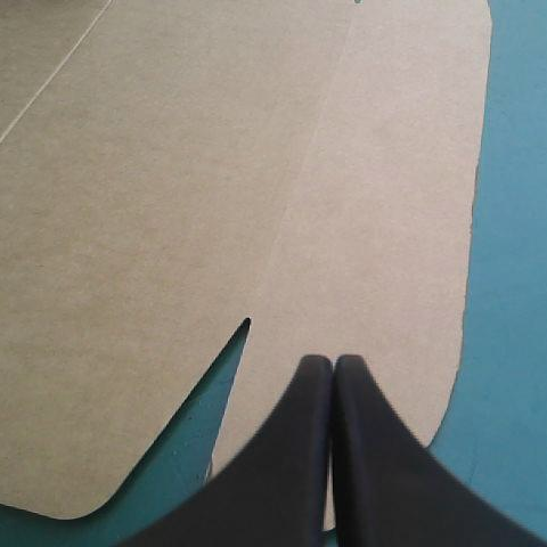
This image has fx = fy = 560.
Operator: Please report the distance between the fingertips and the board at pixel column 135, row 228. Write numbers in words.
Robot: twenty centimetres
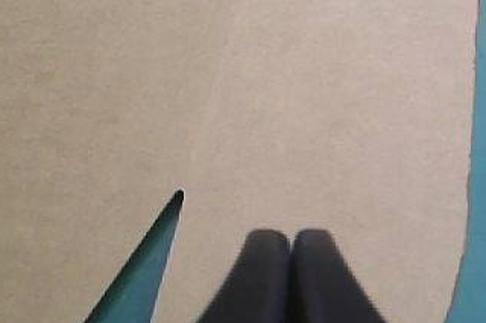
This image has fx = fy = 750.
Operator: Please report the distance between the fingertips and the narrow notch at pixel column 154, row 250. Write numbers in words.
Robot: fourteen centimetres
